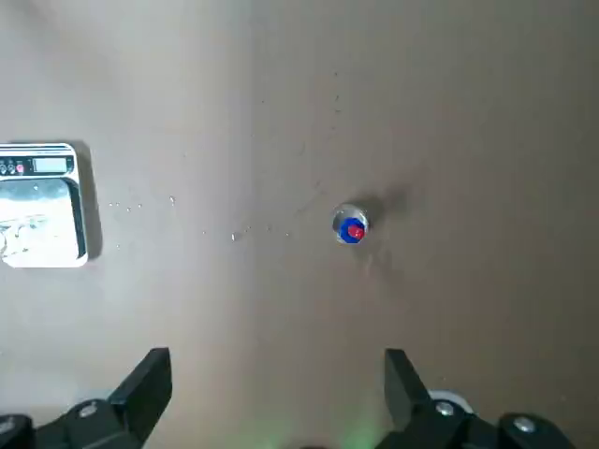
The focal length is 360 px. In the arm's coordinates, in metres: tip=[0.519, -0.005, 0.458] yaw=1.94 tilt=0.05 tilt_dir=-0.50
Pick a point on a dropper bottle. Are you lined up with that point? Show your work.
Dropper bottle: at (351, 227)
Going straight down, the gripper lands at: (307, 218)
Offset right in the image: about 0.062 m
Offset up in the image: about 0.001 m
Image right, in the arm's axes = (cos(yaw), sin(yaw)) = (cos(1.94), sin(1.94)) = (-0.361, 0.933)
Image up, in the arm's axes = (-sin(yaw), cos(yaw)) = (-0.933, -0.361)
Move = offset right * image right + offset up * image up = 0.062 * (-0.361, 0.933) + 0.001 * (-0.933, -0.361) = (-0.023, 0.057) m
Target = tip + move = (0.519, -0.005) + (-0.023, 0.057) = (0.496, 0.052) m
Length of the move = sqrt((-0.023)^2 + 0.057^2) = 0.061 m
Lined up (within 0.02 m)? 0.061 >= 0.02, so no
